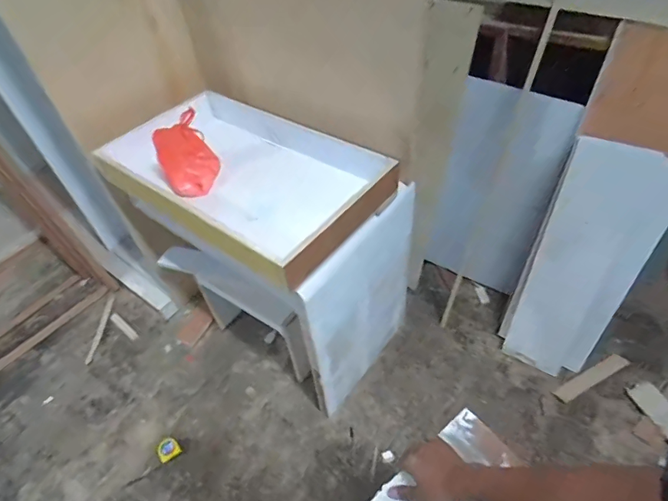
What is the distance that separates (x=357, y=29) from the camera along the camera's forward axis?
42.05 inches

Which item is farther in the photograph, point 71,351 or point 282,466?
point 71,351

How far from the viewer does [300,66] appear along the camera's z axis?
4.222ft

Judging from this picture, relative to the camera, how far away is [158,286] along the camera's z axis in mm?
1825

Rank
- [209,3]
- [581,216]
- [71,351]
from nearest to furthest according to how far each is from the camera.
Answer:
[209,3]
[581,216]
[71,351]

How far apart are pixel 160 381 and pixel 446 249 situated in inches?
47.35

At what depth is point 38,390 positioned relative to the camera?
1.610 m

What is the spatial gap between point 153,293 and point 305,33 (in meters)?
1.227

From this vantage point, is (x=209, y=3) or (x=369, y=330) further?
(x=369, y=330)

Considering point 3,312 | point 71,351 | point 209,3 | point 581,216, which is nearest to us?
point 209,3

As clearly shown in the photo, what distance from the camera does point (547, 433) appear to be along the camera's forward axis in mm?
1416

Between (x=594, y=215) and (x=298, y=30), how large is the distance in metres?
1.093

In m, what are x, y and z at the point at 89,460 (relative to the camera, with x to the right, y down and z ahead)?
(-0.831, 0.714, 1.451)

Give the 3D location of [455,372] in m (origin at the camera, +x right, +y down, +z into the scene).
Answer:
(0.448, 0.452, 1.572)

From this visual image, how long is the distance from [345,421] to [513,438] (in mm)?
571

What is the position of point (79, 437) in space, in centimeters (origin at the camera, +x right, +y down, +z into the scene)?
(-90.0, 65.9, 150.5)

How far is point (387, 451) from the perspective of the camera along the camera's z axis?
1.349 metres

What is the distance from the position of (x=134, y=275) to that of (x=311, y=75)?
46.65 inches

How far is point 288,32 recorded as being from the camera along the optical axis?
1.207m

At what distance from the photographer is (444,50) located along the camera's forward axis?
1263mm

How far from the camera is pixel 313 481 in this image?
1.324 meters

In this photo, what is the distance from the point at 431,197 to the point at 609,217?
0.579 meters

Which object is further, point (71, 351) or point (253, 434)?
point (71, 351)
